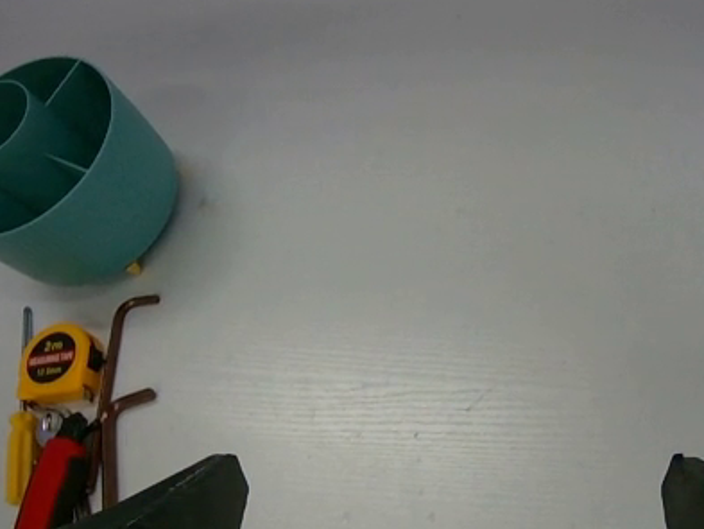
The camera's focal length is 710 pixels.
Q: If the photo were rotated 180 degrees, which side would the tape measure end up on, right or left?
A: Right
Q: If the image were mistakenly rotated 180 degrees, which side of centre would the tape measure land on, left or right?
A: Right
